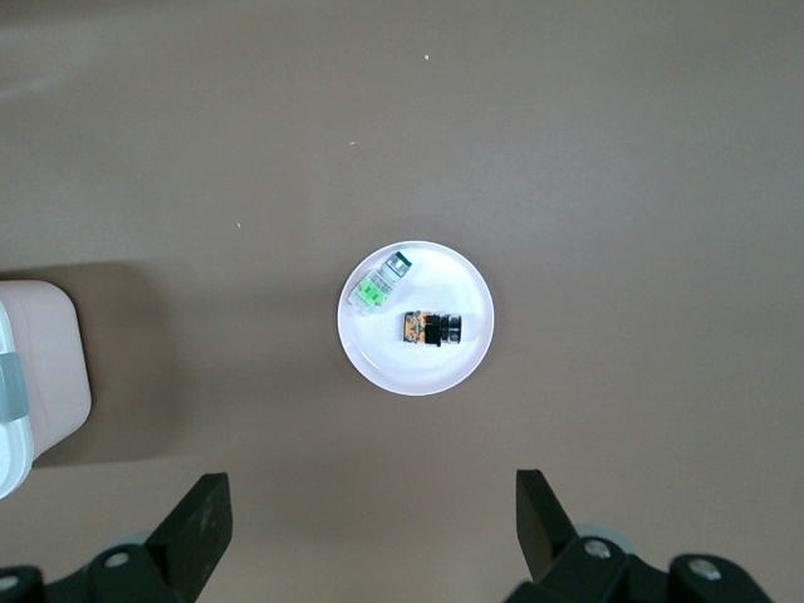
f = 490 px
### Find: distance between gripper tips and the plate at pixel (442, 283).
43.1 centimetres

